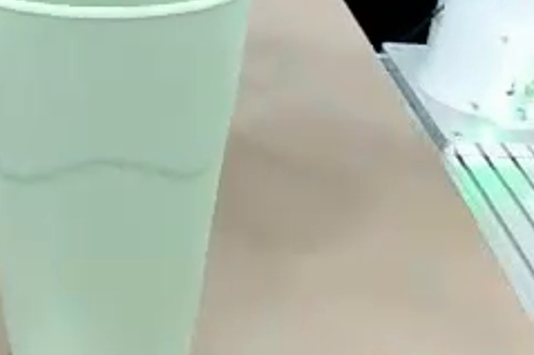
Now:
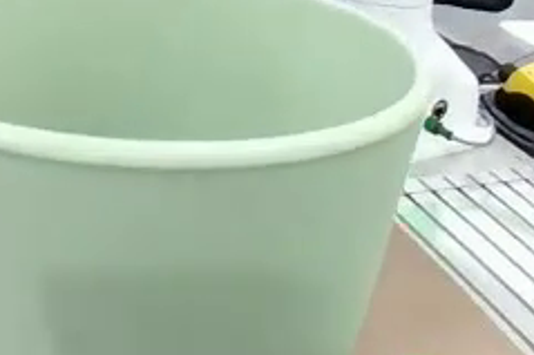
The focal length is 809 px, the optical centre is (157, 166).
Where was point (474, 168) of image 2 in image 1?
out of view
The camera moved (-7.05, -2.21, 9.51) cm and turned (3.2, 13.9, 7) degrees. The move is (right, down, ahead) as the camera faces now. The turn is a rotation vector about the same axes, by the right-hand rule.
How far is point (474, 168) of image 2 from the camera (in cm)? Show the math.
Match in image 1: out of view, so can't triangulate
Depth ≈ 76.8 cm
